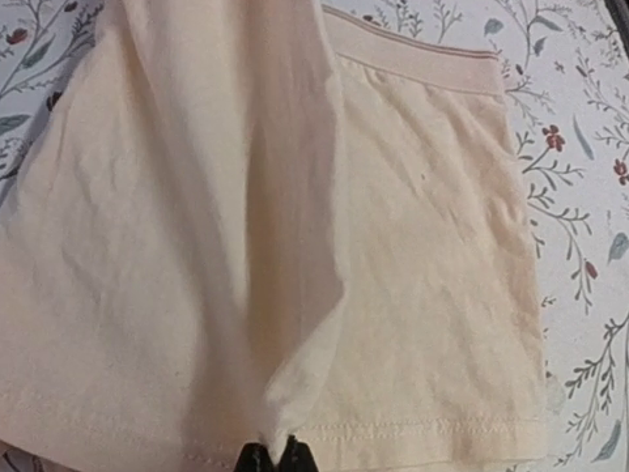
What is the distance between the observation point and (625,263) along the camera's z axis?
0.707ft

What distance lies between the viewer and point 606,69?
28.0 cm

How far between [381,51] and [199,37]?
0.106 metres

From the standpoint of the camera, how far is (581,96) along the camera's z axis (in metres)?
0.255

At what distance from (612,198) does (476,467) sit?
0.178 m

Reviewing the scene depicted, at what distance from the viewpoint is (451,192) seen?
19.5 cm

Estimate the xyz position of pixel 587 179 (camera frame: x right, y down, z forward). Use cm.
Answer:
(16.0, -3.2, 22.7)

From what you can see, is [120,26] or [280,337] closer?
[280,337]

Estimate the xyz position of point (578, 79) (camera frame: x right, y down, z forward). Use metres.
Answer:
(0.186, -0.107, 0.261)

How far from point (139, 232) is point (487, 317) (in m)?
0.139

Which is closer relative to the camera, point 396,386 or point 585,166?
point 396,386

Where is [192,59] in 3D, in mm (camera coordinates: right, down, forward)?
(-39, -58, 135)

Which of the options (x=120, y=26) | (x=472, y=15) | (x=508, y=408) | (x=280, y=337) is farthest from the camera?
(x=472, y=15)

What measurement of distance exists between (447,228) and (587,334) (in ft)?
0.311

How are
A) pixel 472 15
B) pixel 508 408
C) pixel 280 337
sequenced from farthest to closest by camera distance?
pixel 472 15, pixel 508 408, pixel 280 337

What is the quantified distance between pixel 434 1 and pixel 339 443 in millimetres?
248

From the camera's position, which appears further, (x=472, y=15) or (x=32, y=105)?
(x=472, y=15)

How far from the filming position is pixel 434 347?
0.169 meters

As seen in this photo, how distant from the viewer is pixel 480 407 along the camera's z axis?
162 mm

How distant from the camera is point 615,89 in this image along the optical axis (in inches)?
10.77

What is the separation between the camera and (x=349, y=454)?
14.6 cm

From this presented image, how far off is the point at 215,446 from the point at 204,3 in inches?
5.73

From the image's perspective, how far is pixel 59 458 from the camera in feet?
0.299
